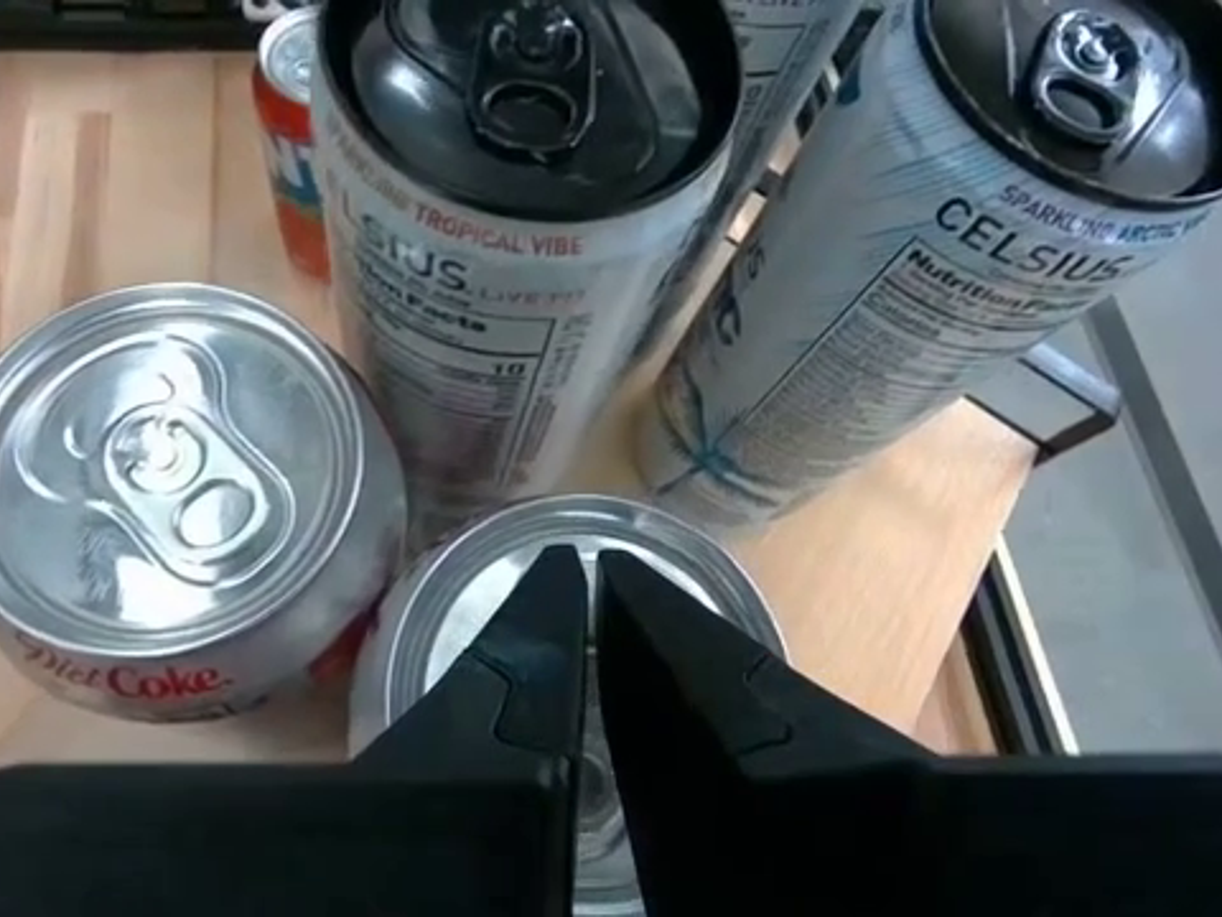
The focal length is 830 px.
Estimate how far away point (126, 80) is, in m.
0.456
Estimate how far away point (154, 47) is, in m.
0.466
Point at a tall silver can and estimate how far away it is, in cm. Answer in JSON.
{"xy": [1042, 131], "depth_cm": 10.9}
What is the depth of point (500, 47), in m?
0.101
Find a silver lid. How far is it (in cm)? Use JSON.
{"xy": [288, 47], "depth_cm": 32.5}
